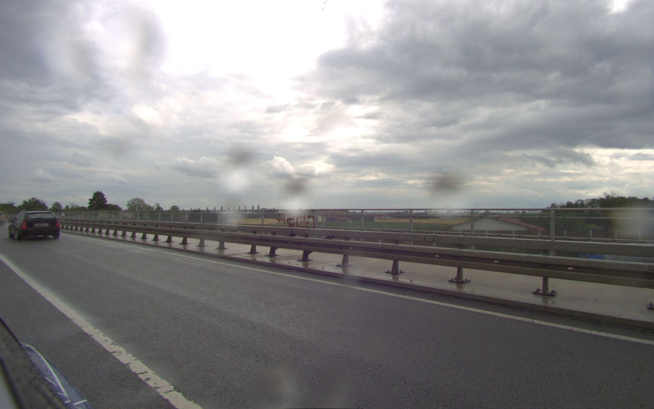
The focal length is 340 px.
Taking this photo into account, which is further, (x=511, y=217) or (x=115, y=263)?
(x=115, y=263)

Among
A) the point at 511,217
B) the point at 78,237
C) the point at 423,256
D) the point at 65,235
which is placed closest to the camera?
the point at 423,256

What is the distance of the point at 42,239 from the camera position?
1761cm

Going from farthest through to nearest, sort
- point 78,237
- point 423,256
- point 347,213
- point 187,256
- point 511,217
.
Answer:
point 78,237, point 347,213, point 187,256, point 511,217, point 423,256

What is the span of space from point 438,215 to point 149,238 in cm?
1344

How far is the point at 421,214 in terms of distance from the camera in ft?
33.0

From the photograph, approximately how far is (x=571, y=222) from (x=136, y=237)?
17.4m

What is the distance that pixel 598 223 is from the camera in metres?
7.35

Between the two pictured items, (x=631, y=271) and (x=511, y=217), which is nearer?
(x=631, y=271)

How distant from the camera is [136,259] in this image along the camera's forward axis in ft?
32.2

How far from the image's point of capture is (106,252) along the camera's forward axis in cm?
1146

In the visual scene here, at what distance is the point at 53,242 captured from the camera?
50.6ft

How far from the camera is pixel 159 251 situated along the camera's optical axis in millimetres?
11664

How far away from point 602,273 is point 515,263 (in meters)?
1.06

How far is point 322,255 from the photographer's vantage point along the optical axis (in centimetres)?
961

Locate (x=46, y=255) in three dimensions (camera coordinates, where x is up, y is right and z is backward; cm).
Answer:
(-167, -911, -1123)

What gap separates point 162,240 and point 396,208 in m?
10.7

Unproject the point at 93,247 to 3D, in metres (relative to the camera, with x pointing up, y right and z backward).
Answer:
(-1.67, -8.85, -13.18)

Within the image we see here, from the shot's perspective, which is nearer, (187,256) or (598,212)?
(598,212)

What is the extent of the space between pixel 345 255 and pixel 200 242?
657 centimetres

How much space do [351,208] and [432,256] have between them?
572cm

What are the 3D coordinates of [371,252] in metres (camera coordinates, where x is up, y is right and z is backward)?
(-1.00, 1.03, -7.10)

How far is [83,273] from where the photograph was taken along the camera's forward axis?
778 cm
